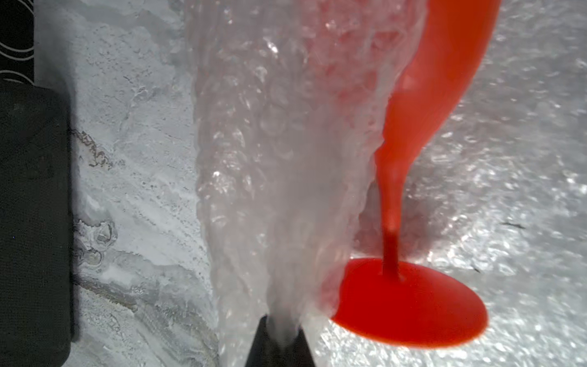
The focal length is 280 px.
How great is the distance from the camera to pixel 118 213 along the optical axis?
0.754 ft

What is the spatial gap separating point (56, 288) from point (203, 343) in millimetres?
138

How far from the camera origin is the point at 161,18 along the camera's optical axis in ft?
0.659

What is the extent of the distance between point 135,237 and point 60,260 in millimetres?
72

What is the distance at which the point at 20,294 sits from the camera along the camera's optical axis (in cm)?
20.4

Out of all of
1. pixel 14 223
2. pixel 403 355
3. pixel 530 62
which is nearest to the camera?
pixel 530 62

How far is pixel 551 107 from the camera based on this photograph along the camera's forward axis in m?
0.140

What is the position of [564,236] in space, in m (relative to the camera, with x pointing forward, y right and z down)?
(0.144, 0.136, 0.025)

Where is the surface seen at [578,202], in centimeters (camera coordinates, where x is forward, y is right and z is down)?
(14.1, 14.0, 0.9)

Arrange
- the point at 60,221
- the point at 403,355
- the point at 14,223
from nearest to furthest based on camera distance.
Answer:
the point at 403,355 < the point at 14,223 < the point at 60,221

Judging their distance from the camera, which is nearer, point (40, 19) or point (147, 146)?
point (147, 146)

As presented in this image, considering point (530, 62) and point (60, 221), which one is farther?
point (60, 221)

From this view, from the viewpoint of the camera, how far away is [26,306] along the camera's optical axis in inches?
8.23

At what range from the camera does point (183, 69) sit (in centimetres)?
19.9

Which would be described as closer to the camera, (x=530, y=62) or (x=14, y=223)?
(x=530, y=62)

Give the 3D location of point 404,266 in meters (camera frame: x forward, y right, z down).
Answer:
(0.148, 0.058, 0.041)

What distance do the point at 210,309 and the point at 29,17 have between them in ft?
1.014

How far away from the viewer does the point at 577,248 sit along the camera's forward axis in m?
0.143

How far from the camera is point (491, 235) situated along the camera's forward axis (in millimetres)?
153

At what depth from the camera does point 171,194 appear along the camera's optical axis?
21.2 centimetres

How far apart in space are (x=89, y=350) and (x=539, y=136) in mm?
379

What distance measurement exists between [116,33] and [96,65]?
0.104 feet
